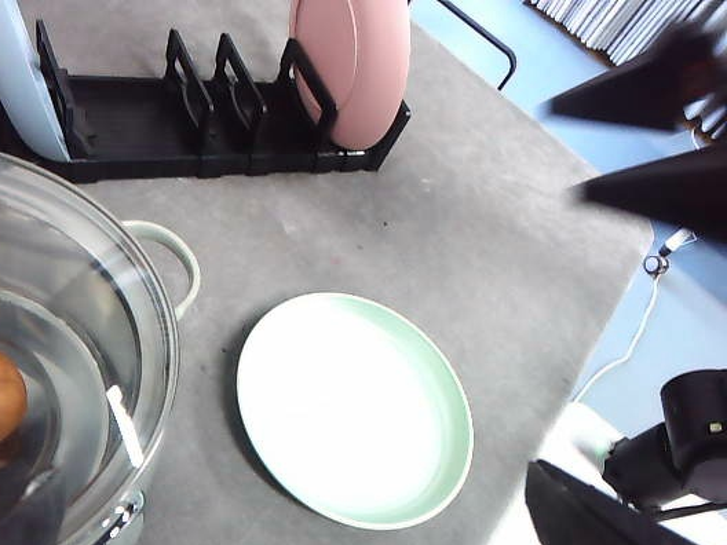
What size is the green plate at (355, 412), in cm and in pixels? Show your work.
Real size ≈ 20.6 cm
Opposite edges: (263, 319), (447, 503)
Apparent size = √((447 − 263)² + (503 − 319)²) = 260 px
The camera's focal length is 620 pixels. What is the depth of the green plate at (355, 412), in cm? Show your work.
Distance from the camera = focal length × real size / apparent size = 620 × 20.6 / 260 = 49.1 cm
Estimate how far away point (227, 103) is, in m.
0.646
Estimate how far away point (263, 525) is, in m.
0.441
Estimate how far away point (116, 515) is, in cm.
29.0
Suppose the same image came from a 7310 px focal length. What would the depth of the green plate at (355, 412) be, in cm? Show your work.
Distance from the camera = focal length × real size / apparent size = 7310 × 20.6 / 260 = 579.2 cm
